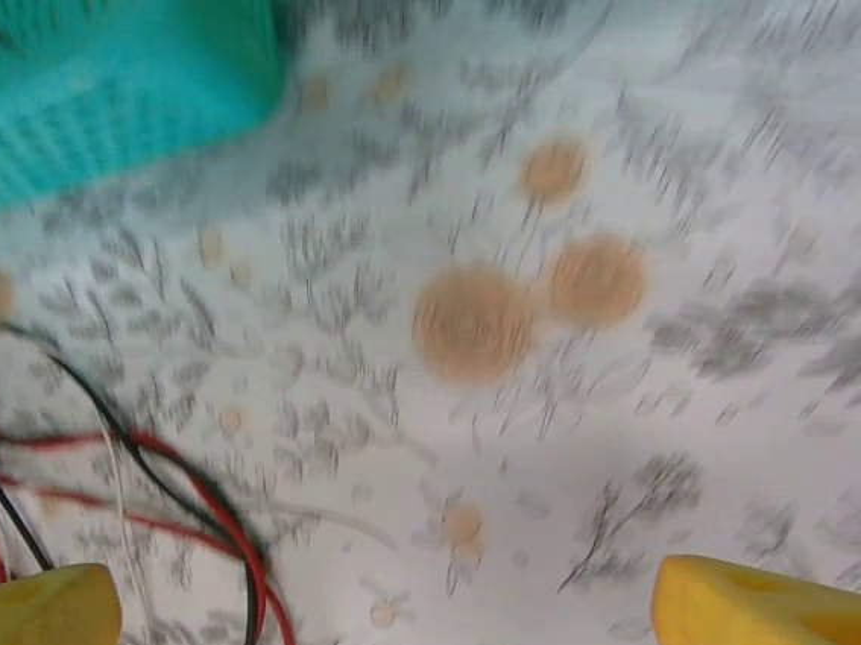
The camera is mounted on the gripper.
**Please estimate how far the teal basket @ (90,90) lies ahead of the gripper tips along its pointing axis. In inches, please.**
2.8 in.

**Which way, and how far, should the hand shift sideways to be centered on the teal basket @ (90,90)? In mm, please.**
Left: 63 mm.

